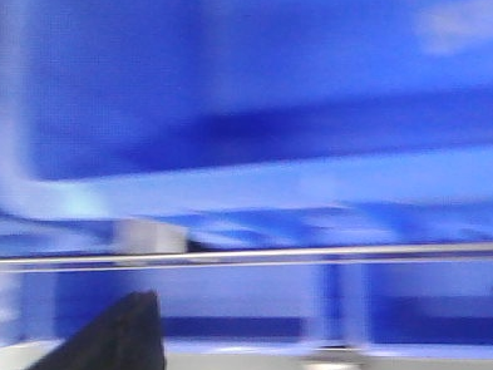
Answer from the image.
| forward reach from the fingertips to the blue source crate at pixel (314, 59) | 316 millimetres |
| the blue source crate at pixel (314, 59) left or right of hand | Left |
